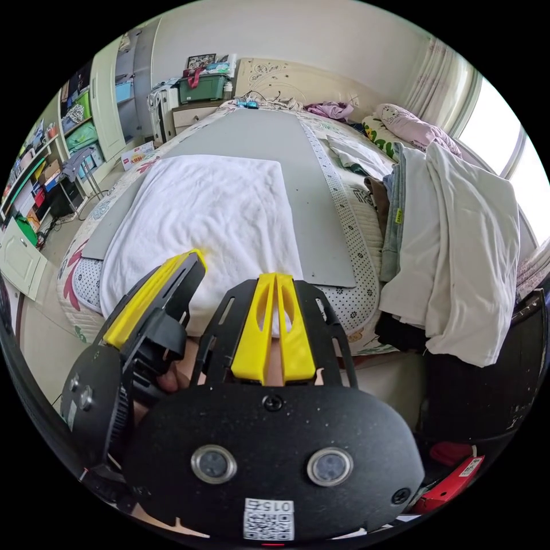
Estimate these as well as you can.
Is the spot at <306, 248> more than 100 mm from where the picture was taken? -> Yes.
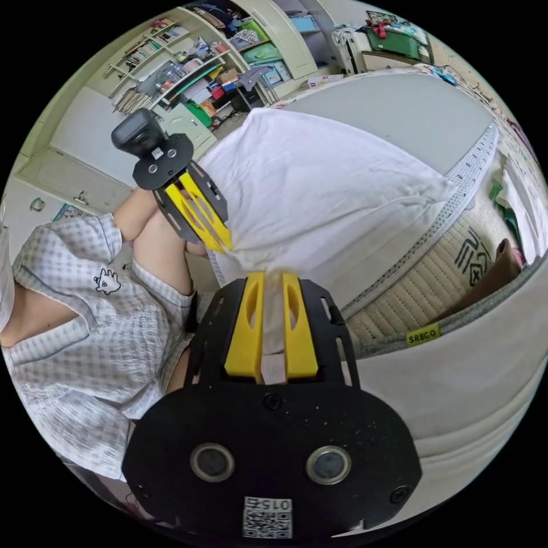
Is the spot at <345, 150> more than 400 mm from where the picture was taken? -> No.
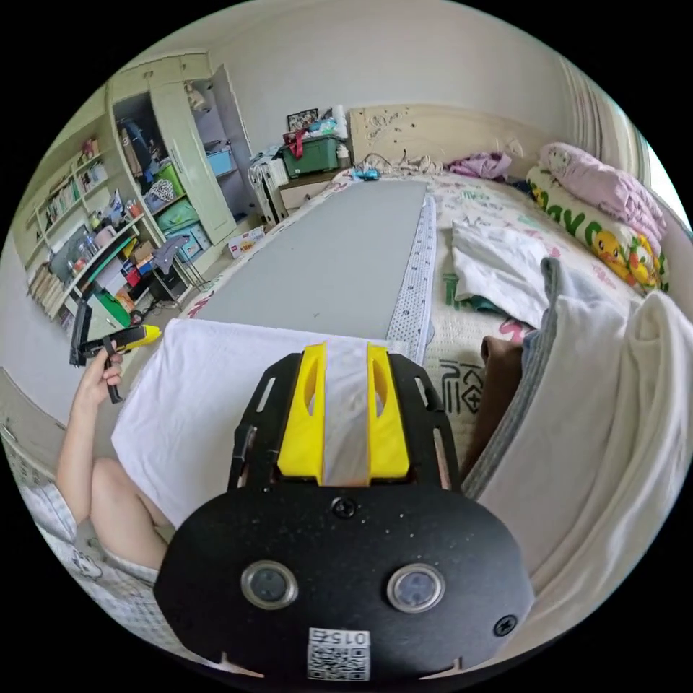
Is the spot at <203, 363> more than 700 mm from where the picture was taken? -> No.
